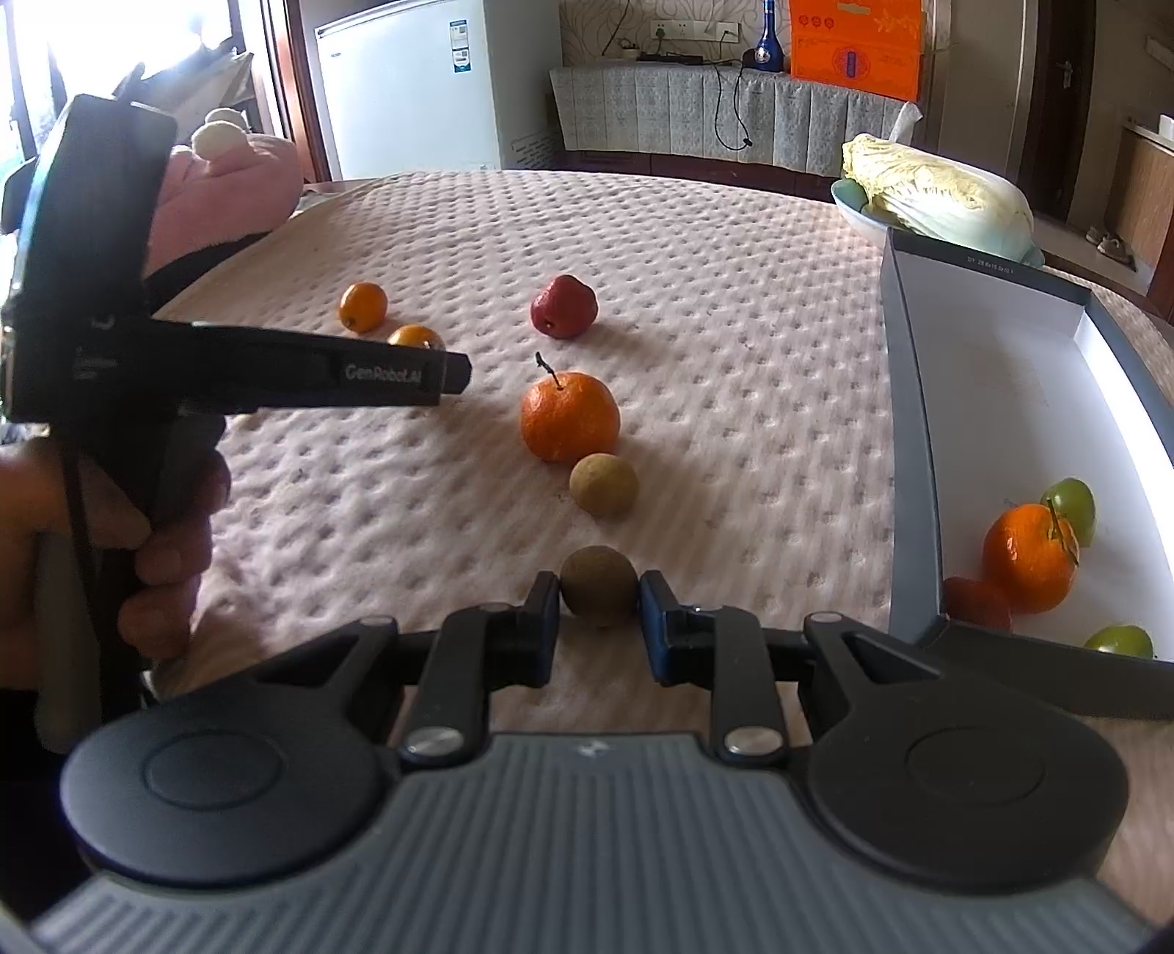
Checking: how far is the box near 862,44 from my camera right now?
110.0 cm
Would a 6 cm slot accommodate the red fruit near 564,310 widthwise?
Yes
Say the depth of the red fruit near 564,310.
27.9 cm
